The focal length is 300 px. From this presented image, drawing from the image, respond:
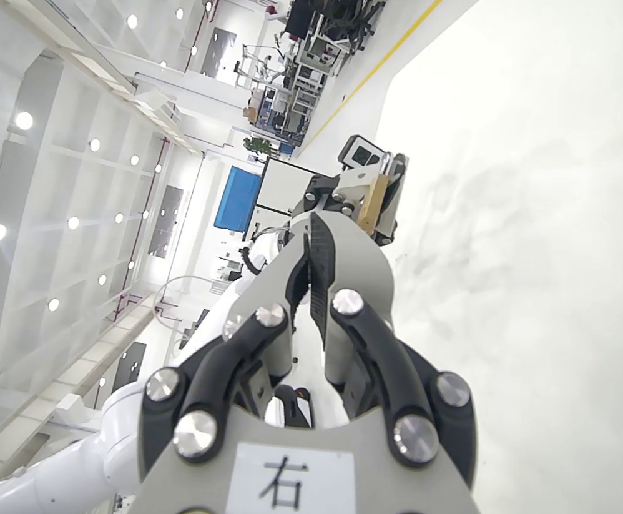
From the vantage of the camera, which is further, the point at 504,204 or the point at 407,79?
the point at 407,79

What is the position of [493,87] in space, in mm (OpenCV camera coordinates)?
(191, -176, 297)

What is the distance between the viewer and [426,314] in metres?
0.334

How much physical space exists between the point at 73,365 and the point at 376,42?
6.903 metres

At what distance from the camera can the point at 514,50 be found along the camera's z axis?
0.904 feet

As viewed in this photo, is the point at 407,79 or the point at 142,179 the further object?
the point at 142,179

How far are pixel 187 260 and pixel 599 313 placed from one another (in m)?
6.750

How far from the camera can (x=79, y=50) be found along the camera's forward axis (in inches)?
117.45

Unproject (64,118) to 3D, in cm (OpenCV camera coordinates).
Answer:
(-326.6, -182.8, 358.0)

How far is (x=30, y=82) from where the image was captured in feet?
9.596

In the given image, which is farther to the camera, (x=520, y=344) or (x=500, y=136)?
(x=500, y=136)

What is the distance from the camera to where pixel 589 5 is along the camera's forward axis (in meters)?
0.205

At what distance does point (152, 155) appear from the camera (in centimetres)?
585.6

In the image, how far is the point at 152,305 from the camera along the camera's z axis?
640.7 cm

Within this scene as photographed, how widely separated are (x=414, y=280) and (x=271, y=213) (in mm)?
1921

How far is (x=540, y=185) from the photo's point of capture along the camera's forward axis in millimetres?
229

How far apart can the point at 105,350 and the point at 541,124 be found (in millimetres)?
6903
